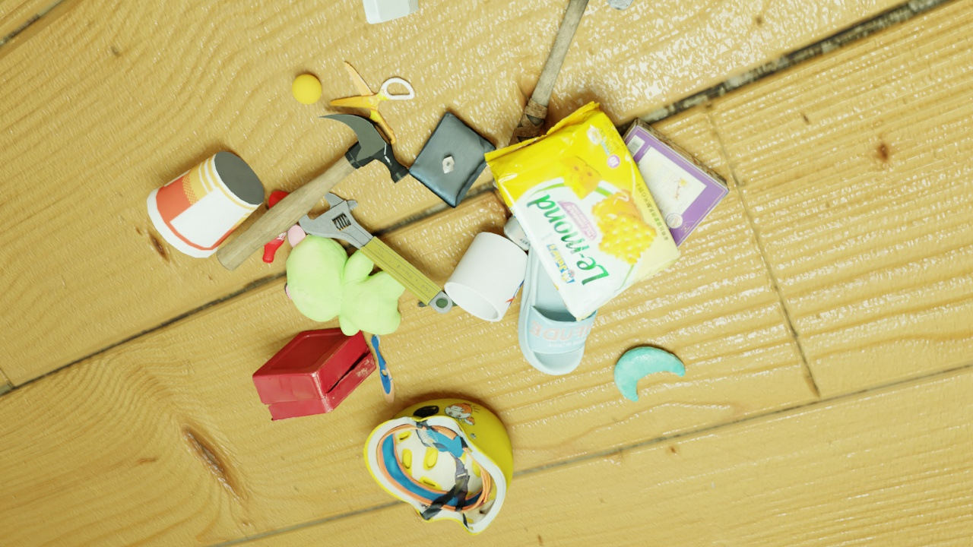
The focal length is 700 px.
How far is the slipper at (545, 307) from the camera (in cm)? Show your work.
Edge pixels: (530, 251), (566, 373)
Real span across the view ≈ 17.7 cm
Apparent span = √((566 − 530)² + (373 − 251)²) = 127 px
Distance = focal length × real span ÷ apparent span = 700 × 17.7 ÷ 127 = 97.6 cm
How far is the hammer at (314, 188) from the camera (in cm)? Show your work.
Edge pixels: (216, 254), (396, 158)
Real span across the view ≈ 28.8 cm
Apparent span = √((396 − 216)² + (254 − 158)²) = 204 px
Distance = focal length × real span ÷ apparent span = 700 × 28.8 ÷ 204 = 98.8 cm
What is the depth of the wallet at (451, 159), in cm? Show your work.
Edge pixels: (472, 129), (429, 190)
Real span across the view ≈ 10.3 cm
Apparent span = √((472 − 429)² + (190 − 129)²) = 75 px
Distance = focal length × real span ÷ apparent span = 700 × 10.3 ÷ 75 = 96.1 cm
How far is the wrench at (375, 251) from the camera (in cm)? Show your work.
Edge pixels: (305, 214), (452, 303)
Real span across the view ≈ 25.1 cm
Apparent span = √((452 − 305)² + (303 − 214)²) = 172 px
Distance = focal length × real span ÷ apparent span = 700 × 25.1 ÷ 172 = 102.2 cm
